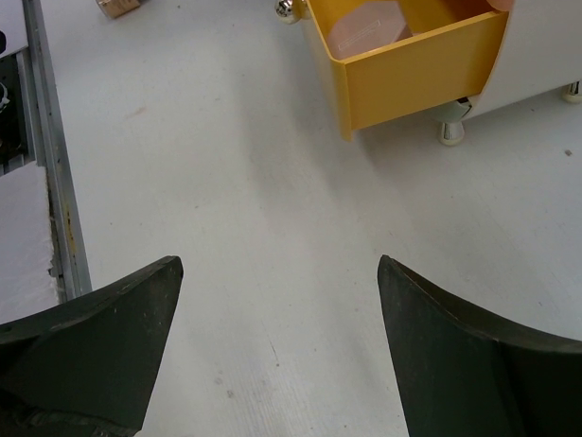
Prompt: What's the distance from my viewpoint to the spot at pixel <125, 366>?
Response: about 10.2 cm

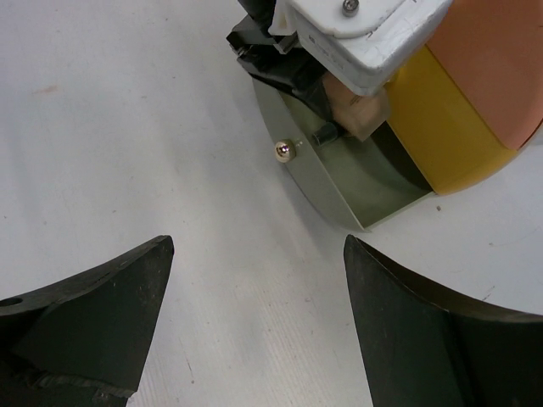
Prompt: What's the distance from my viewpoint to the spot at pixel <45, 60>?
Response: about 39.1 cm

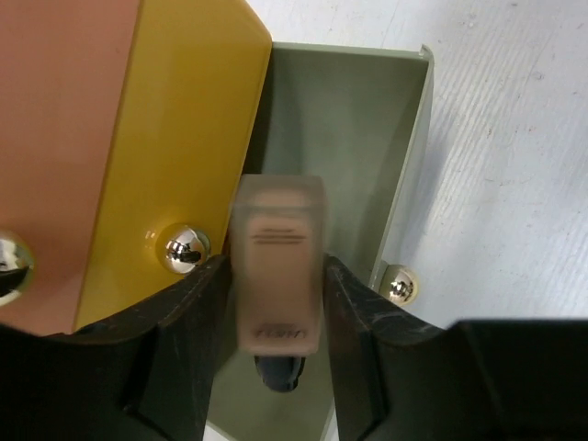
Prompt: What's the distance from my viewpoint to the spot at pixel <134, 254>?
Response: about 14.0 cm

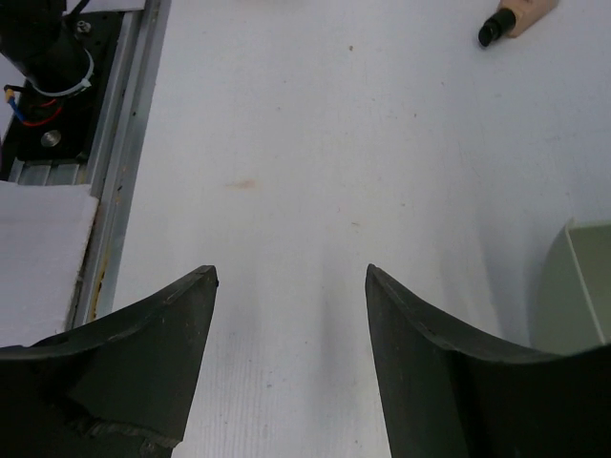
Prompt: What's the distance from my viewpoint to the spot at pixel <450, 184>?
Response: about 32.3 cm

